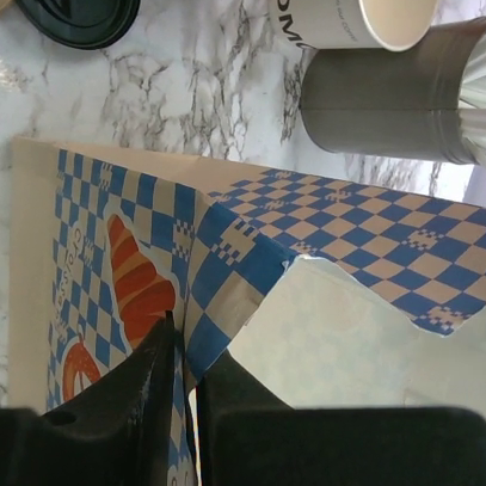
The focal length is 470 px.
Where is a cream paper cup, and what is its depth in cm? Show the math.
Location: (321, 14)
Endpoints: (271, 15), (432, 15)
Apparent size = 432 − 271 = 161 px
Physical size ≈ 12.4 cm
Distance from the camera = focal length × physical size / apparent size = 470 × 12.4 / 161 = 36.2 cm
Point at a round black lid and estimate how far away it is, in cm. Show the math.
Location: (85, 14)
Endpoints: (25, 14), (135, 14)
Apparent size = 135 − 25 = 110 px
Physical size ≈ 7.3 cm
Distance from the camera = focal length × physical size / apparent size = 470 × 7.3 / 110 = 31.2 cm
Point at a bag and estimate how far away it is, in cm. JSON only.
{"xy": [454, 277], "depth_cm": 15.8}
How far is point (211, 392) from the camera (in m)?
0.09
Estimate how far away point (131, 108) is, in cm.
35.9
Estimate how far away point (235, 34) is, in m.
0.39
